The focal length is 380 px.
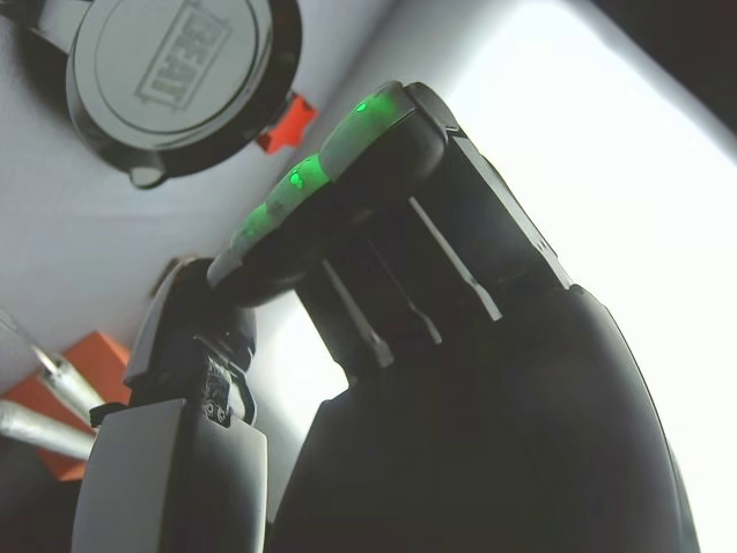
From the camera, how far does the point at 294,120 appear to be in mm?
360

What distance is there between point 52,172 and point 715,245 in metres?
0.547

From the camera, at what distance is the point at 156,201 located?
332 millimetres

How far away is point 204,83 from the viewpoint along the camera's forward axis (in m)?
0.274

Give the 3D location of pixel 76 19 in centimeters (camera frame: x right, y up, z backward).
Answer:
(-14.0, 12.4, -19.2)

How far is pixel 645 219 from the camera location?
1.199 ft

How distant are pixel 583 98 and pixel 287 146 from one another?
0.983ft

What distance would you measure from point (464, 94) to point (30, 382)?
507 millimetres

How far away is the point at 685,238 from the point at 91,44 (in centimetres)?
48.8

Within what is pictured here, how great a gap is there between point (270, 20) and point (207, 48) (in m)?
0.048

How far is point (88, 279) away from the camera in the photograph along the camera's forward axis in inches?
13.30

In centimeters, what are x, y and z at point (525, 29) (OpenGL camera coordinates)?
(15.1, 23.7, -36.4)

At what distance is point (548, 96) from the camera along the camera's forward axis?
369 mm

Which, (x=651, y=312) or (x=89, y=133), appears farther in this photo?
(x=651, y=312)

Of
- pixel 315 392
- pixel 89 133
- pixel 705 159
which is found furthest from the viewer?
pixel 315 392

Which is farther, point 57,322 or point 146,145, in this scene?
point 57,322

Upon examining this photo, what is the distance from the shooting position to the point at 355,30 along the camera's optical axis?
36.7 centimetres

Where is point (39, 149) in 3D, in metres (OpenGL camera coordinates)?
(-0.187, 0.072, -0.229)

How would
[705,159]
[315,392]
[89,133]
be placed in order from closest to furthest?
[89,133] → [705,159] → [315,392]

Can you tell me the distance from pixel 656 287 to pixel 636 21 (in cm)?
25.4

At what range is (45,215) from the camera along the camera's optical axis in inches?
10.33

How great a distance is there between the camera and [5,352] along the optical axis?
0.325m

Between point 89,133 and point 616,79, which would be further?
point 616,79
